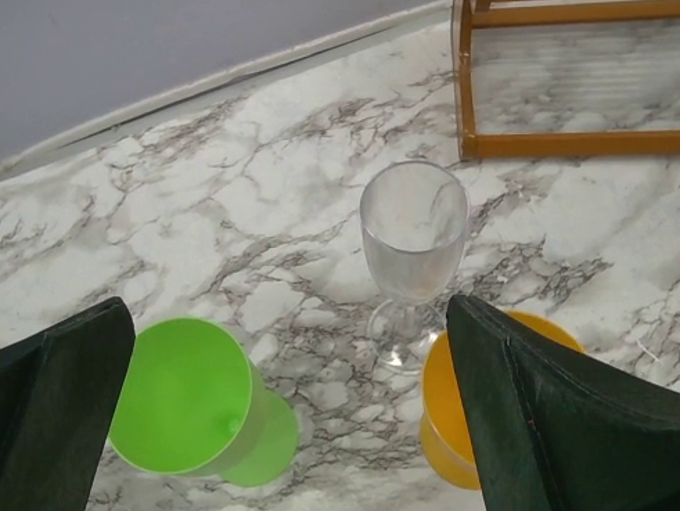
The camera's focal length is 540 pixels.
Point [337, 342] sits 457 millimetres from the camera.
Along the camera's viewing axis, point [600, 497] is 75 millimetres out.
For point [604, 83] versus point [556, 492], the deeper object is point [604, 83].
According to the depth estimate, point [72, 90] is 563 millimetres from the camera.
